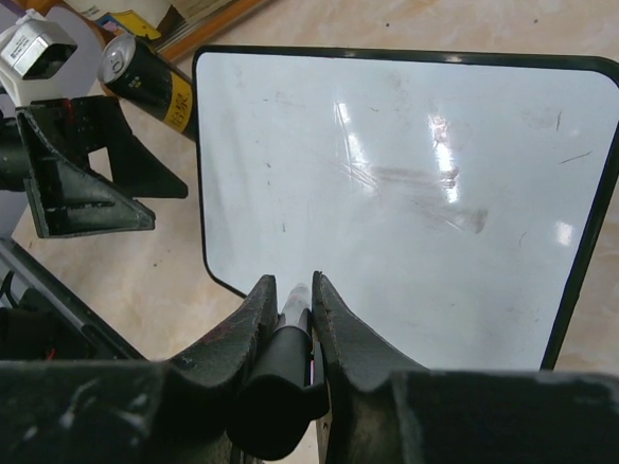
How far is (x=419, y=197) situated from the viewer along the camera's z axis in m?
0.233

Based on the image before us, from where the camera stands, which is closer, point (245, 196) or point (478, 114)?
point (478, 114)

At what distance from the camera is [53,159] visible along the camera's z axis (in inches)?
12.06

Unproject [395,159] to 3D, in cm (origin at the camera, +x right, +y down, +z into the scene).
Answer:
(4.9, -4.1, 23.4)

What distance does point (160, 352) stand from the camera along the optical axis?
17.23 inches

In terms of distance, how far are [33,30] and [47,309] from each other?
0.383 meters

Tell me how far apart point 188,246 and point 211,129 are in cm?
17.0

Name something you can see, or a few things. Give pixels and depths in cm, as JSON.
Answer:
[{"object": "black marker", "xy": [286, 340], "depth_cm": 9.2}]

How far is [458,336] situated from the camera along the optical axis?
0.790 ft

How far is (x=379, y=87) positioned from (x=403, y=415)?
0.217 m

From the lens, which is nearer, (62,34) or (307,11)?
(62,34)

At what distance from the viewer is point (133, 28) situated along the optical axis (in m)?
0.583

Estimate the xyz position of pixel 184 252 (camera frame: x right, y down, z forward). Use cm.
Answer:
(-14.0, 2.3, 46.6)

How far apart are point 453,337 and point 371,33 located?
1.083 ft

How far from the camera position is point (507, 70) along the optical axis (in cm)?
18.9

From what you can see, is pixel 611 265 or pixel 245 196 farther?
pixel 245 196

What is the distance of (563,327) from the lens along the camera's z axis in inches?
7.93

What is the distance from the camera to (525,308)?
21.1cm
